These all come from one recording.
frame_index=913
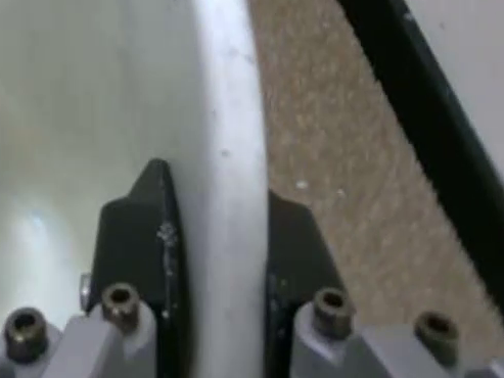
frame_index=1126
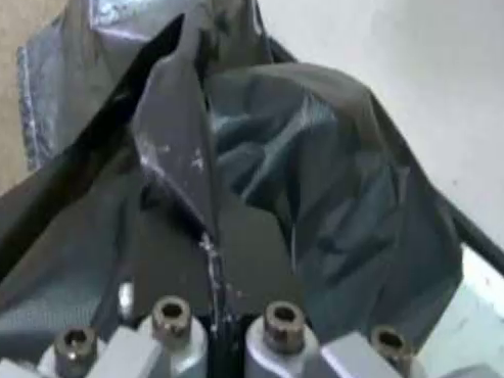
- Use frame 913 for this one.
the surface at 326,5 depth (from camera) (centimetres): 47.4
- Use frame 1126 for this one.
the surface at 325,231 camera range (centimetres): 16.5
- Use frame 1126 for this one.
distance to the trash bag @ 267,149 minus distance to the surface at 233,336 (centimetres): 5.5
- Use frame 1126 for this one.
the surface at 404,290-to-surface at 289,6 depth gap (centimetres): 35.6
